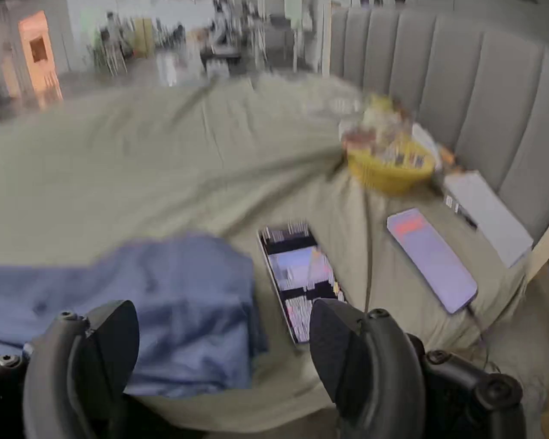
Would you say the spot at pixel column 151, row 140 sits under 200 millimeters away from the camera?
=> No
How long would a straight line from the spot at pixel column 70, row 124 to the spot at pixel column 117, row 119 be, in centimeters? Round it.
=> Close to 21 centimeters.
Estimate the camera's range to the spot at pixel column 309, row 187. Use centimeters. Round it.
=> Roughly 41 centimeters from the viewpoint.
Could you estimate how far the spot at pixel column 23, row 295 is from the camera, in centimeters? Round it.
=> About 18 centimeters.
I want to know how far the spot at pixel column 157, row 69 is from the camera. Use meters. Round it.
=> The spot at pixel column 157, row 69 sits about 3.78 meters away.
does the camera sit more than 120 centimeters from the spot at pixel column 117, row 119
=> No
